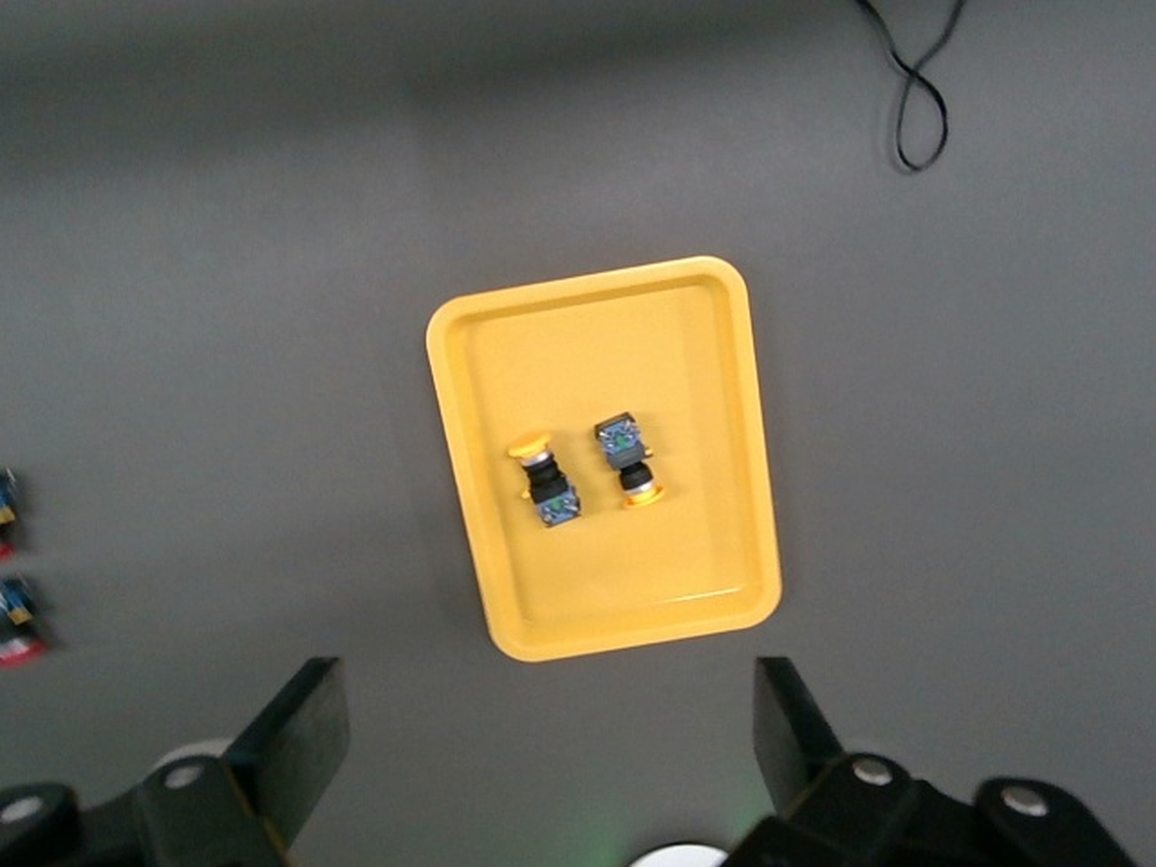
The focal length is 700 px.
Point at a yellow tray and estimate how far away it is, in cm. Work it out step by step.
Pixel: (647, 342)
Edges: (579, 276), (641, 643)
Size in the image = sqrt((641 - 579)**2 + (643 - 276)**2) = 372 px
True size ~ 33.3 cm
Distance = focal length * true size / size in the image = 700 * 33.3 / 372 = 62.7 cm
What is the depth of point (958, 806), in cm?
10.4
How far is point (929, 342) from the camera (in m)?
0.60
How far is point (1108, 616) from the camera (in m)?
0.66
